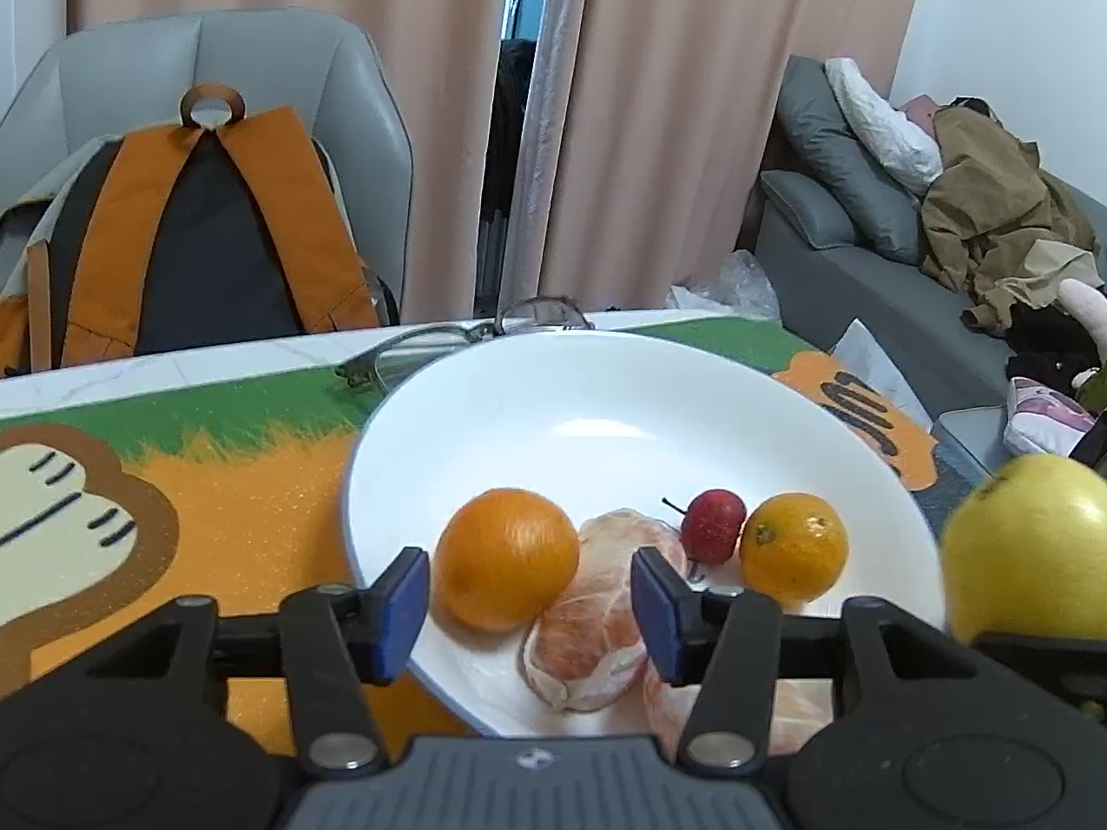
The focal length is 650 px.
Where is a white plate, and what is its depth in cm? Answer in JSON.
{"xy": [627, 385], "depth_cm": 27.5}
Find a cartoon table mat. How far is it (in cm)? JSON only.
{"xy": [106, 490], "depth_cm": 21.3}
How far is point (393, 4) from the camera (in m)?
1.10
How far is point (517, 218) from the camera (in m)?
1.57
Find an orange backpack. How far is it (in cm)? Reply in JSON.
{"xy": [193, 238], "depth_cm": 46.6}
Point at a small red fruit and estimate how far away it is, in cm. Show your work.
Location: (714, 524)
Edges: (699, 564), (723, 489)
Span in the image = sqrt((723 - 699)**2 + (564 - 489)**2) = 79 px
True span ~ 2.8 cm
Depth = focal length * true span / span in the image = 650 * 2.8 / 79 = 23.0 cm
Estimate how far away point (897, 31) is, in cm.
178.0
